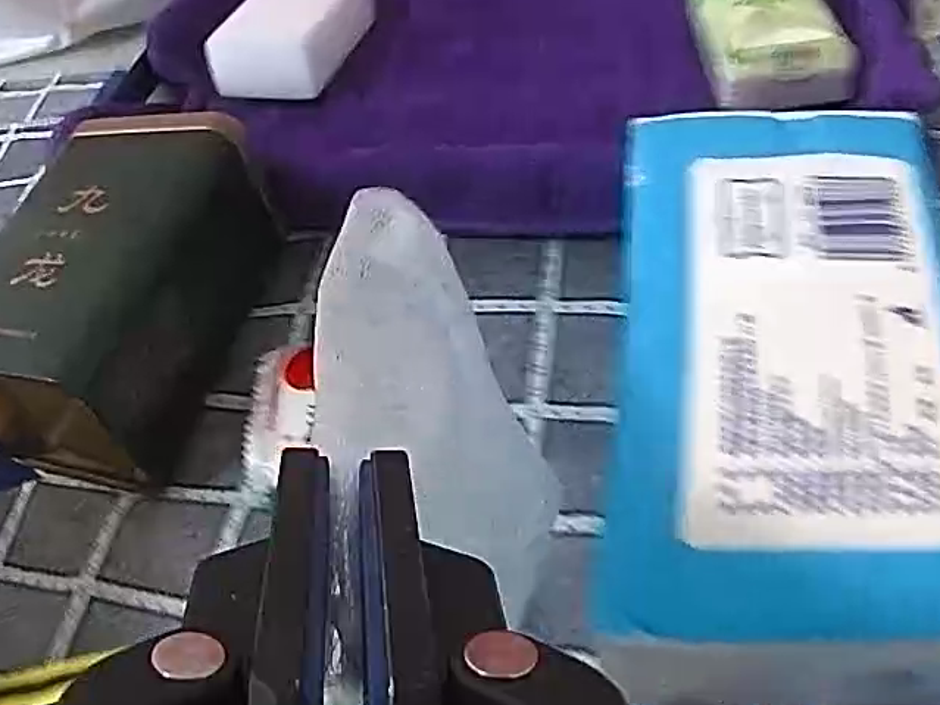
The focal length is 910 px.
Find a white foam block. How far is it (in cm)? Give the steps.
Position in the image: (303, 24)
Opposite edges: (212, 33), (364, 33)
Apparent span = 364 - 212 = 152 px
Actual span: about 6.9 cm
Depth = focal length * actual span / apparent span = 910 * 6.9 / 152 = 41.3 cm
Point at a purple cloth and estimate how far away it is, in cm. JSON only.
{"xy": [531, 24], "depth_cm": 40.2}
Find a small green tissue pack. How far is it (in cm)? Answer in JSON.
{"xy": [768, 37], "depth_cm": 30.5}
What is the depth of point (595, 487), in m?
0.242
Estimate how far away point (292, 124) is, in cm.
39.2
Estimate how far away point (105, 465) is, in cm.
28.1
